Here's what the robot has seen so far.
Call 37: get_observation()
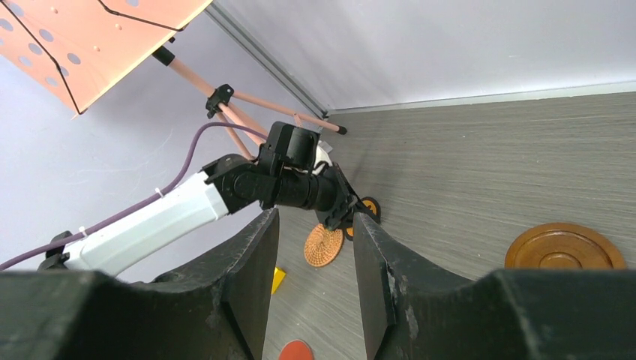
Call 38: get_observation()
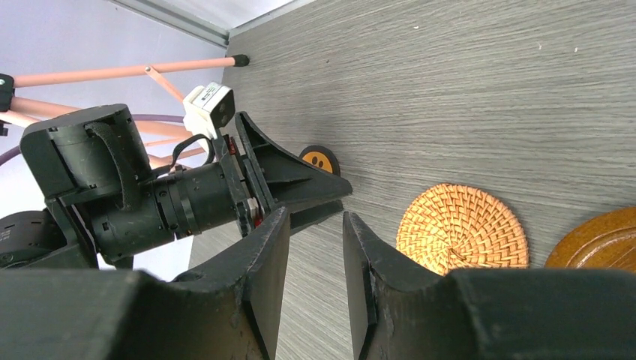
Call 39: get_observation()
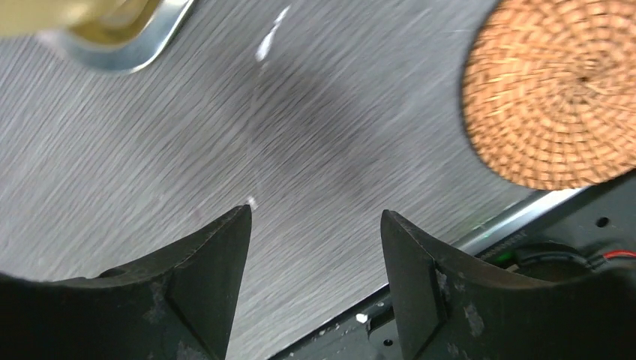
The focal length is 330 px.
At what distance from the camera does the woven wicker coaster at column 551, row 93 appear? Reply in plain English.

Roughly 6 inches from the viewpoint.

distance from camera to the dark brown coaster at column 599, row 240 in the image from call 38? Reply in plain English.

That's 7 inches.

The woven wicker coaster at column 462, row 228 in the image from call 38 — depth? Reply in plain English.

9 inches.

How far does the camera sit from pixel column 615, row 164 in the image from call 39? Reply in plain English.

It's about 6 inches away.

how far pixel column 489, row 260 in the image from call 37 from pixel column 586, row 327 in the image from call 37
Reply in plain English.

Roughly 17 inches in a straight line.

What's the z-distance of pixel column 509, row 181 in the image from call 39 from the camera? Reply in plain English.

7 inches or so.

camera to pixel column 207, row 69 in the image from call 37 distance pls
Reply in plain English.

That's 30 inches.

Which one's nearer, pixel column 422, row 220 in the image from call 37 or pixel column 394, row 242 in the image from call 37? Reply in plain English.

Closer: pixel column 394, row 242 in the image from call 37

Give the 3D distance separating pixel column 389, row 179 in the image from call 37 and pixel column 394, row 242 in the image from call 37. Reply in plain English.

Roughly 21 inches.

